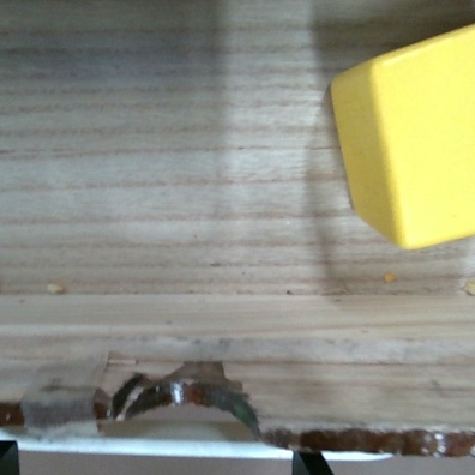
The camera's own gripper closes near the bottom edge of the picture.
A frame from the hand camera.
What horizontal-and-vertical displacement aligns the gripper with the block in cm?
7.4 right / 10.8 up
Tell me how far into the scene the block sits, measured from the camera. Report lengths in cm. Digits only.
11.0
